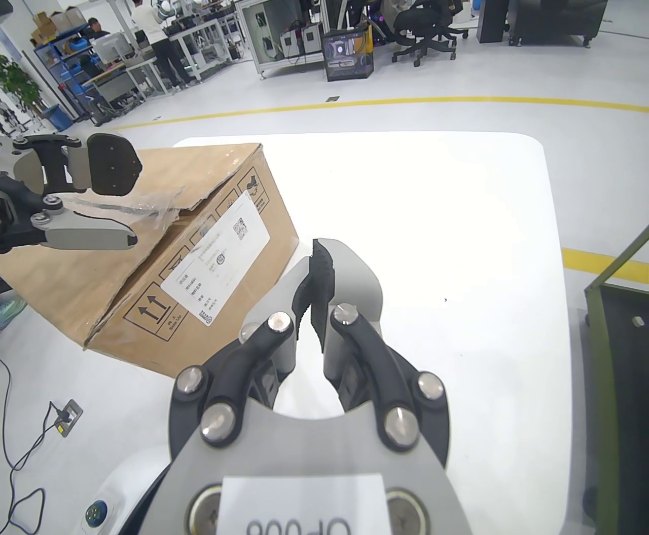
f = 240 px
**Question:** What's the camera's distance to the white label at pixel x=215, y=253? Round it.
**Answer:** 23 cm

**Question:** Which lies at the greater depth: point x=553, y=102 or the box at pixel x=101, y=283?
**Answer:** point x=553, y=102

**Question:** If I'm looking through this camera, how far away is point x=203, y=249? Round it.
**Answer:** 22 cm

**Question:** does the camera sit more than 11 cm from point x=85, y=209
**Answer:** yes

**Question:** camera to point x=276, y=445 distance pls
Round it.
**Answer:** 6 cm

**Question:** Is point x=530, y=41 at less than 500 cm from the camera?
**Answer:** yes

